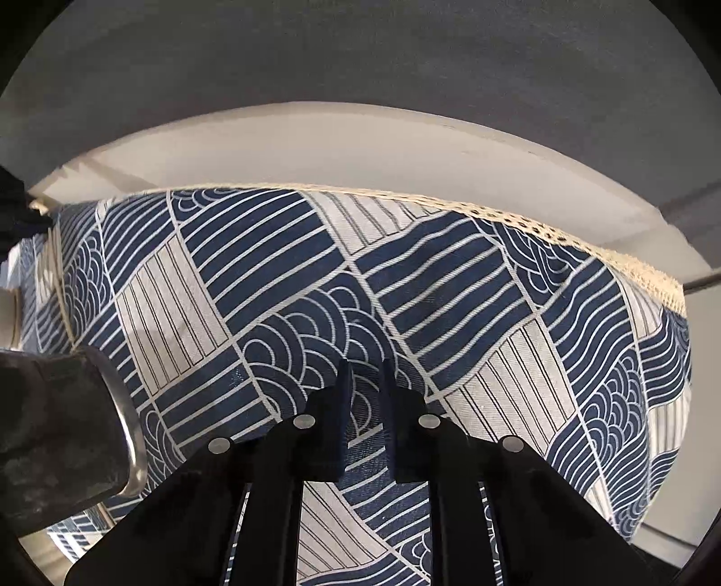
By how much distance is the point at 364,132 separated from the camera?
0.122 meters

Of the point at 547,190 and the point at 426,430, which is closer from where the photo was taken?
the point at 426,430

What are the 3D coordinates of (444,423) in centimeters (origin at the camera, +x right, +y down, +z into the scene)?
(2.6, 3.7, 7.5)

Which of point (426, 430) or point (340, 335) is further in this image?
point (340, 335)

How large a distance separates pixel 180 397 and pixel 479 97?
199 mm

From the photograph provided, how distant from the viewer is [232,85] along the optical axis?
101 millimetres

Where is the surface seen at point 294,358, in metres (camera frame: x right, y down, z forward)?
(-0.026, 0.023, 0.108)

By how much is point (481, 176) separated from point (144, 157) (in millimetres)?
208

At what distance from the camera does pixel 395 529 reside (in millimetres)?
95

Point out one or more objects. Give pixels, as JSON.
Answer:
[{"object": "metal cup", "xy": [66, 419]}]

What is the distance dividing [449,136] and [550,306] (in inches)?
3.90

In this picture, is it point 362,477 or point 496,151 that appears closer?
point 362,477

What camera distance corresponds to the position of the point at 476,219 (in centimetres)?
11.7

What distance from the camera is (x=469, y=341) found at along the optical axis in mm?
108

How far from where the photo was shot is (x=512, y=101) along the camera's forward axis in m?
0.090

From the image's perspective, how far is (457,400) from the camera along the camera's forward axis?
104 mm

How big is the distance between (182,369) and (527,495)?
137 millimetres

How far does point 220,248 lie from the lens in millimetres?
115
